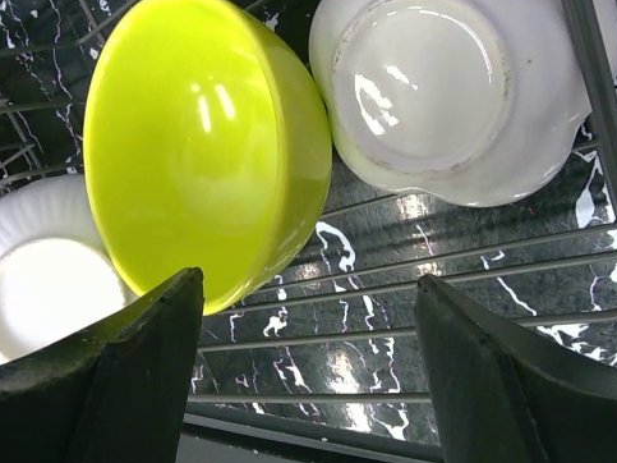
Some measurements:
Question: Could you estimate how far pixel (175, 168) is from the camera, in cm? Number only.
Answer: 21.5

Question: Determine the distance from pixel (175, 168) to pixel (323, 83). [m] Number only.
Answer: 0.084

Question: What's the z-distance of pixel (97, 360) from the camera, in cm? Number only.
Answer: 8.4

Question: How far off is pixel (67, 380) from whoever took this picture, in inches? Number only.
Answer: 2.8

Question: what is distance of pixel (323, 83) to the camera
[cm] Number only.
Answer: 16.2

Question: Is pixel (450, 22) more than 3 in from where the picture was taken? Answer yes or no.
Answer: yes

